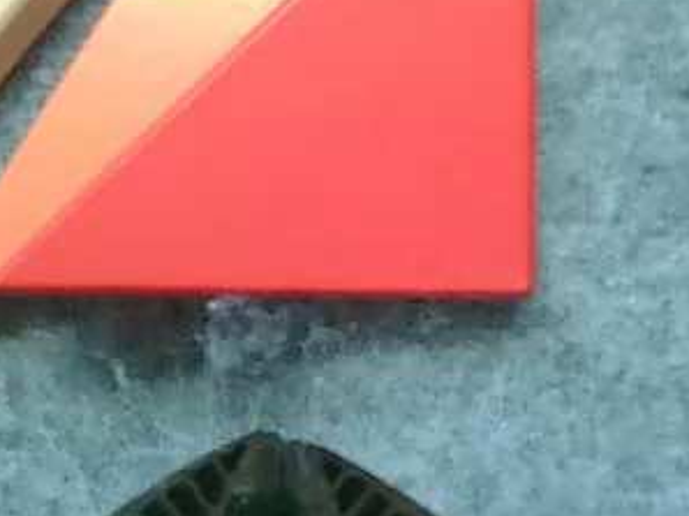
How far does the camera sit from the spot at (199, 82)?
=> Around 12.7 centimeters
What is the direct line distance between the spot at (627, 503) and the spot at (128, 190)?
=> Around 7.2 centimeters
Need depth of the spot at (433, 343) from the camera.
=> Around 13.5 centimeters
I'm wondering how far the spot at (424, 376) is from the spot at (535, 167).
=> Around 3.0 centimeters
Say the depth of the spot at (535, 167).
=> Around 12.8 centimeters
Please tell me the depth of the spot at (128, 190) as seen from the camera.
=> Around 12.4 centimeters
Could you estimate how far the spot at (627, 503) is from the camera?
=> Around 12.9 centimeters
